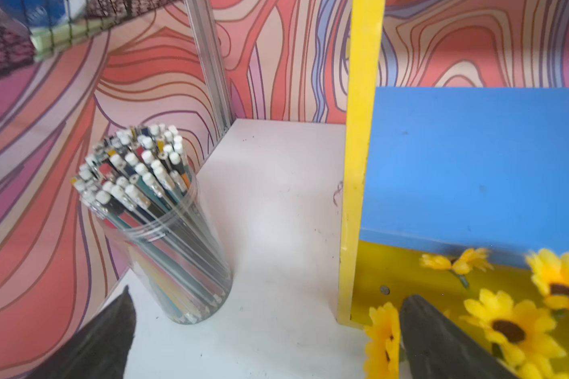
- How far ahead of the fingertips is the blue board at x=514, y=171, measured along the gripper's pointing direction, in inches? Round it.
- Roughly 4 in.
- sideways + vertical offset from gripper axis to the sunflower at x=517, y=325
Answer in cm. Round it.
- You'd move 12 cm to the right and 4 cm down.
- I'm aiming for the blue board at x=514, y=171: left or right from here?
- Easy: right.
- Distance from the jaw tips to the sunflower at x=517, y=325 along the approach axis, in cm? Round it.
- Roughly 2 cm.
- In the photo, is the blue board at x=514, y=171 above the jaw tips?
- Yes.
